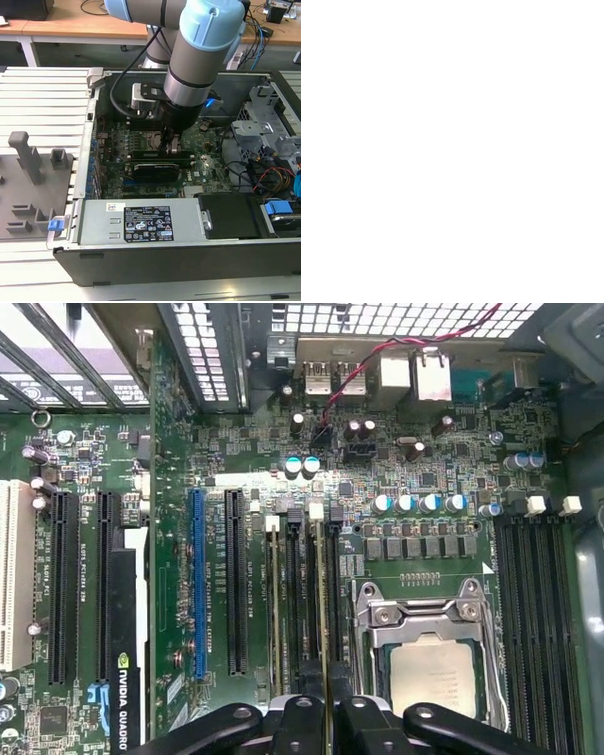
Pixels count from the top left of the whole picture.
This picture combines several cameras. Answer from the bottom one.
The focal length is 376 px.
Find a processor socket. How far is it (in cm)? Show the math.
Pixel: (429, 665)
Endpoints: (353, 658), (497, 653)
Span in the image = √((497 - 353)² + (658 - 653)²) = 144 px
Actual span ≈ 7.6 cm
Distance from the camera = focal length · actual span / span in the image = 376 · 7.6 / 144 = 19.8 cm
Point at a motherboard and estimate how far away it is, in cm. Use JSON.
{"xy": [415, 473], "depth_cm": 20.3}
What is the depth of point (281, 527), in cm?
18.8
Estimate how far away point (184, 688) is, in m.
0.149
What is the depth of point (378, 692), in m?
0.184
